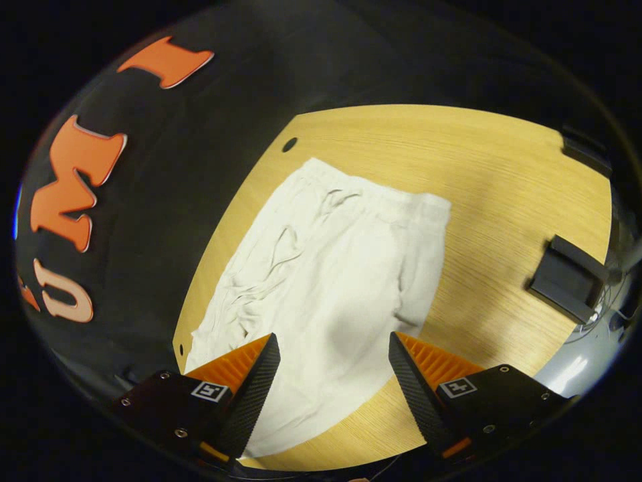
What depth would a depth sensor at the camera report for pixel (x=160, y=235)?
About 52.7 cm
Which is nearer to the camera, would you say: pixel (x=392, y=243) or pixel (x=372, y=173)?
Pixel (x=392, y=243)
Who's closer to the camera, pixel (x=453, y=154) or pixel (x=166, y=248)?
Pixel (x=453, y=154)
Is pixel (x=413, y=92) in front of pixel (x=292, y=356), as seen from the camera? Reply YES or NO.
NO
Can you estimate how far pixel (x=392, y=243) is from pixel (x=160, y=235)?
About 65.3 cm
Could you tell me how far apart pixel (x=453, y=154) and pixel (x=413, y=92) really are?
About 57.3 cm
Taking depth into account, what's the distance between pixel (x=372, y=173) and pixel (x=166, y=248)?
About 64.0 cm
